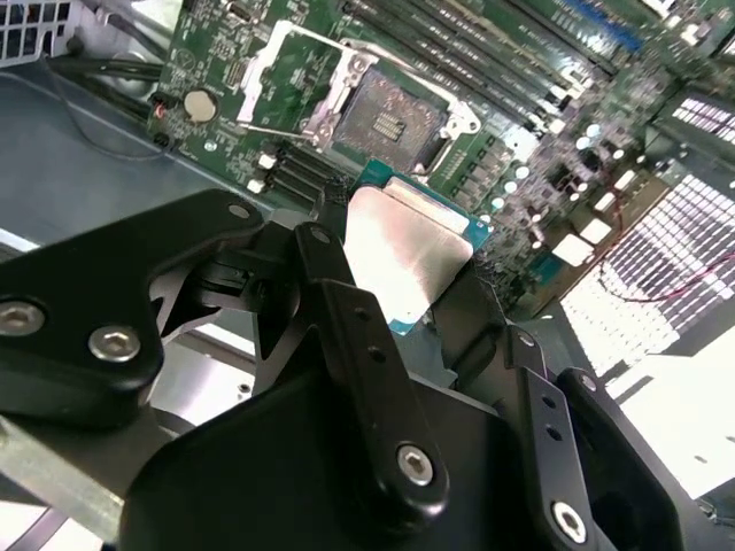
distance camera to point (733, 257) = 25.6 centimeters
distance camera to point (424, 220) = 13.9 centimeters
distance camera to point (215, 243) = 9.3 centimeters
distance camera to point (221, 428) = 6.2 centimeters
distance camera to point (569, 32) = 26.4 centimeters
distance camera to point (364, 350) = 7.8 centimeters
